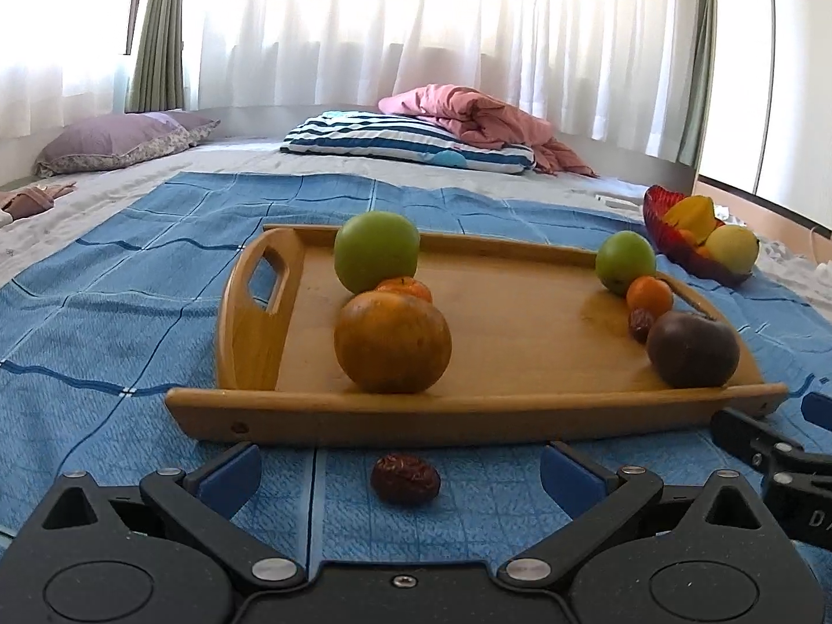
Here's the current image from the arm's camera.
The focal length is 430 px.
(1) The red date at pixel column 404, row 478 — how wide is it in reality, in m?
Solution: 0.026 meters
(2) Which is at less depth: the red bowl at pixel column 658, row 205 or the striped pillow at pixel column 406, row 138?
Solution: the red bowl
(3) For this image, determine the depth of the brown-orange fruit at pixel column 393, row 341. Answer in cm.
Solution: 17.7 centimeters
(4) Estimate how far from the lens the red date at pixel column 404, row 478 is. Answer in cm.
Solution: 15.1 centimeters
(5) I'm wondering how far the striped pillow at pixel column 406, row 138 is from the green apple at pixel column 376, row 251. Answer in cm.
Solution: 93.1 centimeters
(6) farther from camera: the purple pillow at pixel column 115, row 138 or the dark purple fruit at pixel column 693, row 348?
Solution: the purple pillow
